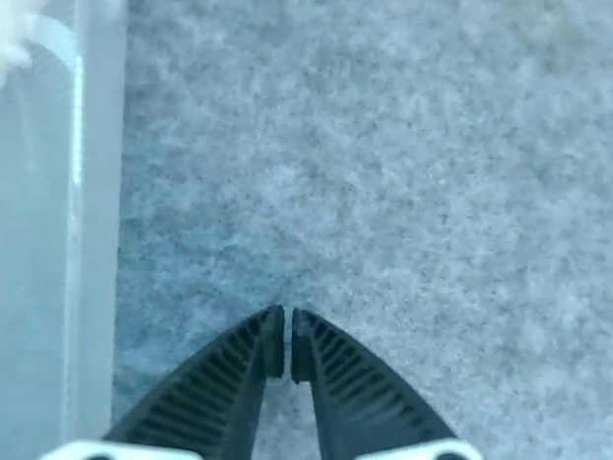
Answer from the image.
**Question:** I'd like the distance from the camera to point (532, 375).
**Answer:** 14.2 centimeters

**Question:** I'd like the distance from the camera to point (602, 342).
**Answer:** 14.4 centimeters

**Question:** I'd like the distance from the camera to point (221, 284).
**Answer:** 14.2 centimeters

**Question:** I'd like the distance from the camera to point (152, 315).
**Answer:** 14.0 centimeters

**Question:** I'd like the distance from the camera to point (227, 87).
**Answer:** 14.8 centimeters

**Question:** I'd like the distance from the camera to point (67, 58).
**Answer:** 14.8 centimeters

